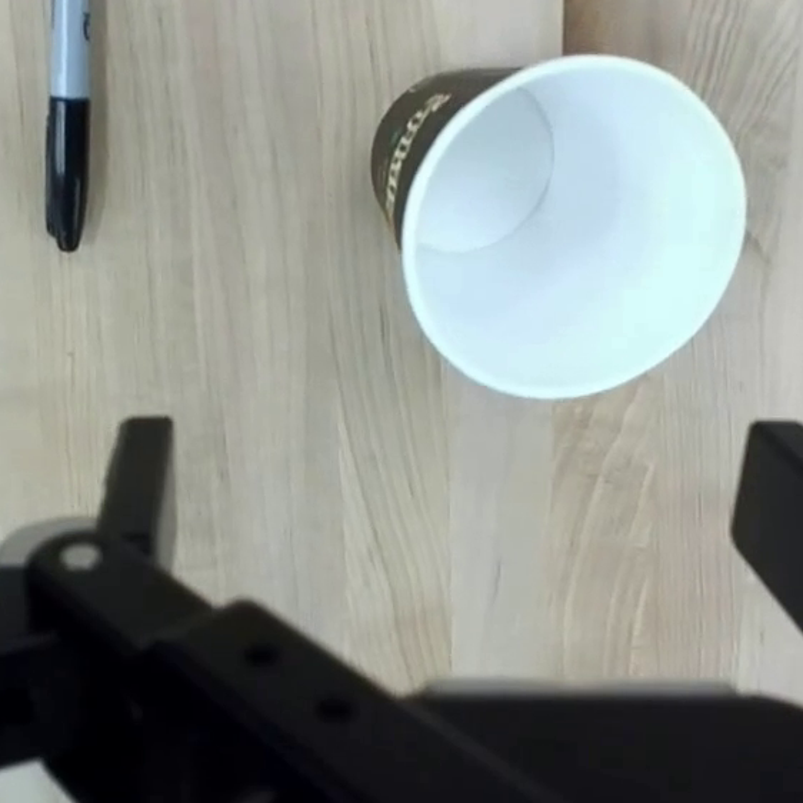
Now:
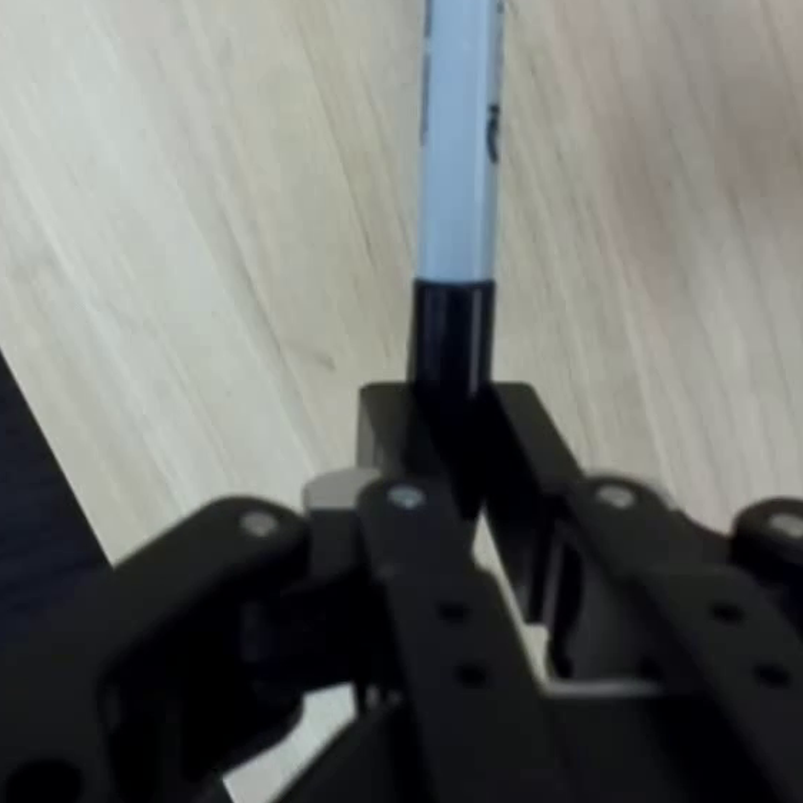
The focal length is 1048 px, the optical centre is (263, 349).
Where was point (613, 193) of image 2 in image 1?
[198, 126]
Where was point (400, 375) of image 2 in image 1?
[26, 221]
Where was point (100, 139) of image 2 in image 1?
out of view
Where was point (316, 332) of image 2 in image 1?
out of view
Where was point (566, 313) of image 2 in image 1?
[152, 204]
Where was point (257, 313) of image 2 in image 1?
out of view
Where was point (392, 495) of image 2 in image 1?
on the gripper
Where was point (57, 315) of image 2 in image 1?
out of view
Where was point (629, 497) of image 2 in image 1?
on the gripper
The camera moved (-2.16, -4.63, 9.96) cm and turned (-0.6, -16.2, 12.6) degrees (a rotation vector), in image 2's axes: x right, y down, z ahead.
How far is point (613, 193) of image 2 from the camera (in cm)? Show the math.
Same point in image 1: (198, 126)
Lens distortion: small
Without the rotation = (198, 126) rotated by (0.6, 16.2, -12.6) degrees = (446, 98)
Disparity in x = 446 - 613 = -167 px
Pixels from centre = 446 - 263 = 183 px
Depth = (focal length × move right - pixels from centre × move ahead) / disparity = (1048 × (-2.16) - 183 × 9.96) / (-167) = (-2263.68 - 1822.68) / (-167) = -4086.36 / (-167) = 24.5 cm
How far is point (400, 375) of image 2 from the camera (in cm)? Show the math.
Same point in image 1: (26, 221)
Lens distortion: small
Without the rotation = (26, 221) rotated by (0.6, 16.2, -12.6) degrees = (301, 235)
Disparity in y = 235 - 375 = -140 px
Pixels from centre = 235 - 349 = -114 px
Depth = (focal length × move down - pixels from centre × move ahead) / disparity = (1048 × (-4.63) - (-114) × 9.96) / (-140) = (-4852.24 - (-1135.44)) / (-140) = -3716.8 / (-140) = 26.5 cm
